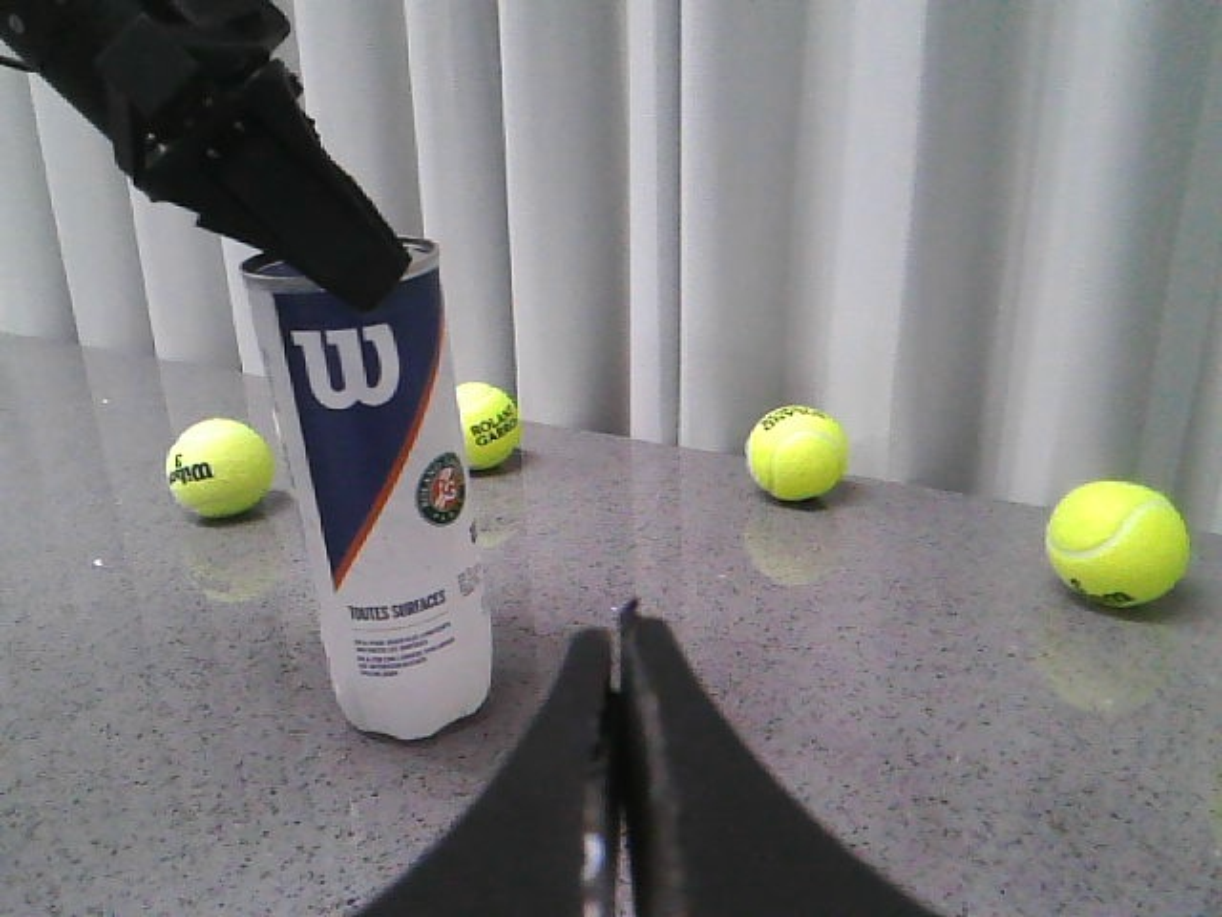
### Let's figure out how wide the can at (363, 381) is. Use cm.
6.7 cm, roughly.

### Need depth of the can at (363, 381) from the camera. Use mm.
About 345 mm from the camera.

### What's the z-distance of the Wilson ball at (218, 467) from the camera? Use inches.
Maybe 24.4 in.

